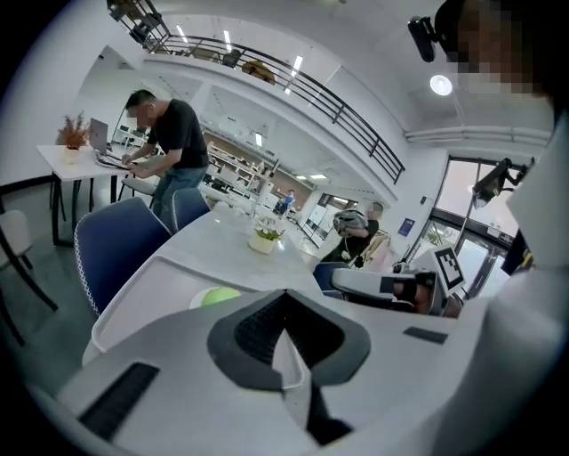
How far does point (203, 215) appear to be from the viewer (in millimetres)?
683

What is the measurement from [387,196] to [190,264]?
167.50 inches

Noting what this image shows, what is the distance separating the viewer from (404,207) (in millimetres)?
2812

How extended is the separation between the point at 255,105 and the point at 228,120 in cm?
69.3

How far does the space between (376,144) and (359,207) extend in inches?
86.55

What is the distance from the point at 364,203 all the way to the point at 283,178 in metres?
3.46

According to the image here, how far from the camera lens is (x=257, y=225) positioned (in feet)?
2.01

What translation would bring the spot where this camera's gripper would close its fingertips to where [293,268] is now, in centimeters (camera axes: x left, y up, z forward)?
(-4.6, -17.4, 57.3)

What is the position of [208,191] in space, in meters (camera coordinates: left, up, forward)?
(1.713, 0.760, 2.792)

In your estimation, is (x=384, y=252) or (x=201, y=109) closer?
(x=201, y=109)

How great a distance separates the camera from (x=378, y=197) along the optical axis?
10.909 feet

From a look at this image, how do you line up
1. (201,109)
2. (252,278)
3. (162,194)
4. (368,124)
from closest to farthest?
(252,278), (162,194), (201,109), (368,124)

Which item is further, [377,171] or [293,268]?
[377,171]

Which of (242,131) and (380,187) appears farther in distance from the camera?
(380,187)

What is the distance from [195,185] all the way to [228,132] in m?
1.77

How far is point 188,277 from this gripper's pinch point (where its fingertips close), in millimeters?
332

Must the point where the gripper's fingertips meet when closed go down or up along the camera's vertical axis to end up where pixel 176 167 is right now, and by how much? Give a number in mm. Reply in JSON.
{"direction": "up", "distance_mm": 527}

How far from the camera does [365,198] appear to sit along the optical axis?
4201mm

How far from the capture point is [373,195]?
387.2cm

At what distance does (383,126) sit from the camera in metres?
2.66

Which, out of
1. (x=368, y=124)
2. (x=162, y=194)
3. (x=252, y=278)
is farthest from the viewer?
(x=368, y=124)

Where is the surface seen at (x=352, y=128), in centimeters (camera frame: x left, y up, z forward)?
(-164.2, 229.8, 258.6)

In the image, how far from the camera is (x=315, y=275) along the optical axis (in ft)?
3.42

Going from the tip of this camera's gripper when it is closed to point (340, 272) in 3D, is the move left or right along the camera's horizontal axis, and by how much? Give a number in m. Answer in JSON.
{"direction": "right", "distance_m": 0.062}

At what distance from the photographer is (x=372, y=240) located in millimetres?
2838

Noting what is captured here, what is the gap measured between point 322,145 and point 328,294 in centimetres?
286.3

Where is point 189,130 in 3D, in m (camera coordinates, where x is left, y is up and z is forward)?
(0.654, 0.662, 0.708)
